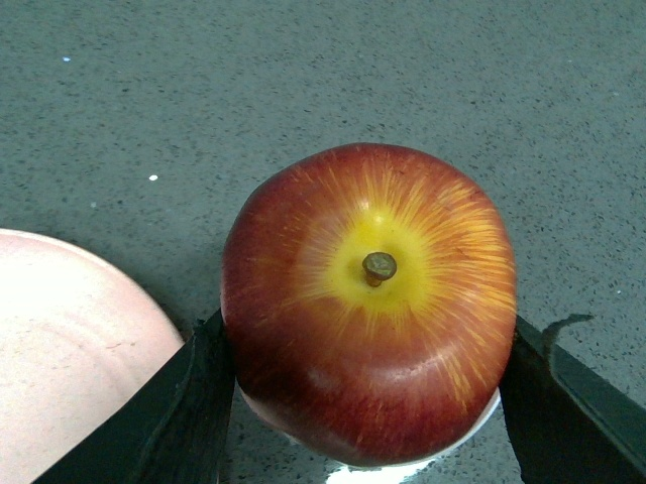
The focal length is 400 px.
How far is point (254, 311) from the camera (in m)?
0.082
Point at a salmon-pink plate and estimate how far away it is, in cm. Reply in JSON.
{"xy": [86, 337], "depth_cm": 18.3}
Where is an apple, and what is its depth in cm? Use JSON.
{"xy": [368, 294], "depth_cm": 8.1}
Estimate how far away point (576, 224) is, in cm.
24.7
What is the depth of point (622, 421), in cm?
6.4
